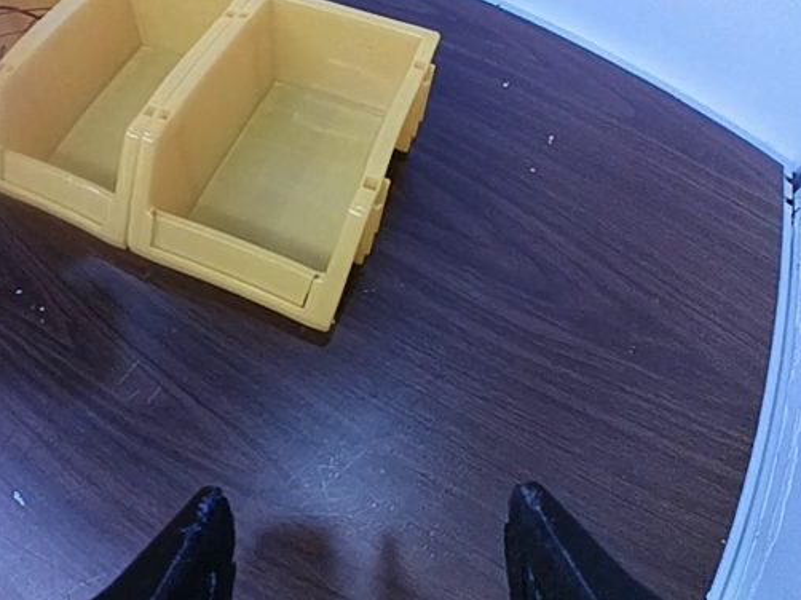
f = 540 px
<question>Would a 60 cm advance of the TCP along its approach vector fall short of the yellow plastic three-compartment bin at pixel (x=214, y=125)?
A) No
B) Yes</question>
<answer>A</answer>
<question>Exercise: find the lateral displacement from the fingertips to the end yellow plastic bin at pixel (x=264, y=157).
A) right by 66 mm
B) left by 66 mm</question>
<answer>B</answer>
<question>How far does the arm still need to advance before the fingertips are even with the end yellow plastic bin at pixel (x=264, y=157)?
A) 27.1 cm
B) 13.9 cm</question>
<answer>A</answer>
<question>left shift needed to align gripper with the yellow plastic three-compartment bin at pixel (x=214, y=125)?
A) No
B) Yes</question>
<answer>B</answer>
